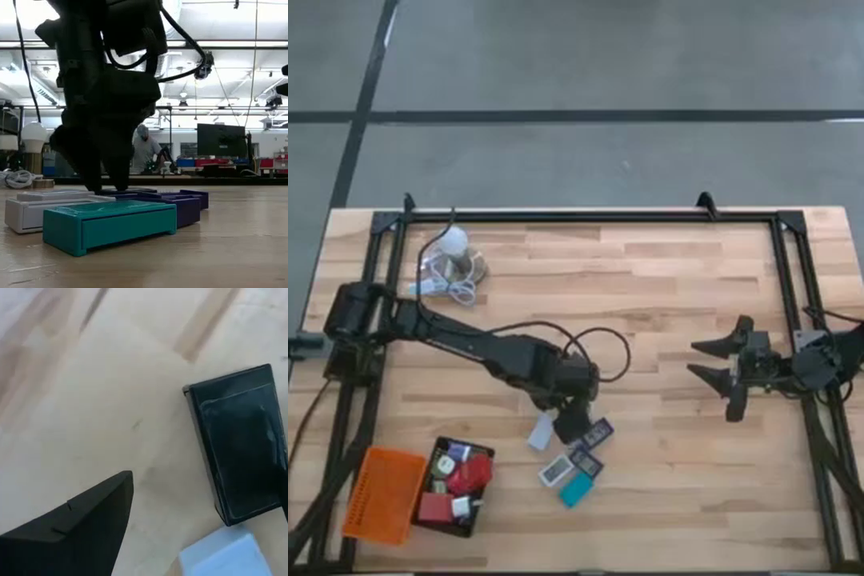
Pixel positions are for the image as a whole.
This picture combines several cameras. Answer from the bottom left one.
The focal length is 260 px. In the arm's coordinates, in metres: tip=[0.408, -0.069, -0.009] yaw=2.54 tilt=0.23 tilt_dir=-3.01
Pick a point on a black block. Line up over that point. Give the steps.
Black block: pixel (240, 454)
Going straight down, the gripper lands at: (207, 479)
Offset right in the picture ≈ 0.010 m
Offset up in the picture ≈ 0.013 m
Picture right, in the arm's axes = (cos(yaw), sin(yaw)) = (cos(2.54), sin(2.54)) = (-0.824, 0.566)
Picture up, in the arm's axes = (-sin(yaw), cos(yaw)) = (-0.566, -0.824)
Move = offset right × picture right + offset up × picture up = 0.010 × (-0.824, 0.566) + 0.013 × (-0.566, -0.824) = (-0.016, -0.005) m
Target = tip + move = (0.408, -0.069) + (-0.016, -0.005) = (0.392, -0.074) m
Length of the move = √((-0.016)² + (-0.005)²) = 0.017 m
Lined up before the move (within 0.02 m)? 0.017 < 0.02, so yes
